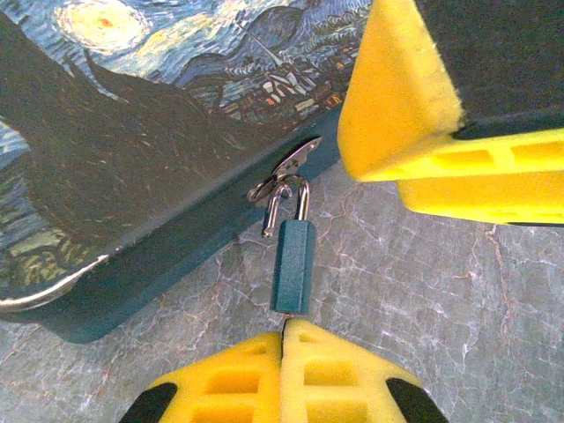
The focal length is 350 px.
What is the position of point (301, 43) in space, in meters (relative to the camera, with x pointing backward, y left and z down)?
(-0.120, -0.008, -0.059)

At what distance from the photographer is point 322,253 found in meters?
0.171

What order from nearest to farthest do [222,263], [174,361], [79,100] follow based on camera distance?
[79,100], [174,361], [222,263]

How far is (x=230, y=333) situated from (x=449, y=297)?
0.386 feet

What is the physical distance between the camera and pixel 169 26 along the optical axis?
0.345ft

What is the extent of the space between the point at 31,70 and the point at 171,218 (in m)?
0.051

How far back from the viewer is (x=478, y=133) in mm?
47

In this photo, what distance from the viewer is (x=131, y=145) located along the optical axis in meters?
0.086

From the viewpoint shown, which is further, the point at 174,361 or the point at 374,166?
the point at 174,361

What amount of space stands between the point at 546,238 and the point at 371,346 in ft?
0.517

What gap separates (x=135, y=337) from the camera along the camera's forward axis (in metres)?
0.131

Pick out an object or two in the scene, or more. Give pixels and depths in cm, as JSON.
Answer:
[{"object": "bench", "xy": [423, 300], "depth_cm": 17.7}, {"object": "hasp", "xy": [295, 162], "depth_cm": 11.8}, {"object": "Starry-Night tin box", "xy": [133, 159], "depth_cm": 8.5}]

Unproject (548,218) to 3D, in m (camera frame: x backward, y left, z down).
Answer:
(-0.090, -0.071, 0.002)

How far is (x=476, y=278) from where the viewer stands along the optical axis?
0.635 ft

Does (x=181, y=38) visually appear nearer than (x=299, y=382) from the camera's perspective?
No

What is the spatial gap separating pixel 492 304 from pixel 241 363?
0.172m

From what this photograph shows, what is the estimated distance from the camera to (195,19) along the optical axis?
11.0 centimetres

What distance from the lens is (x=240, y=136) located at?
0.316 ft
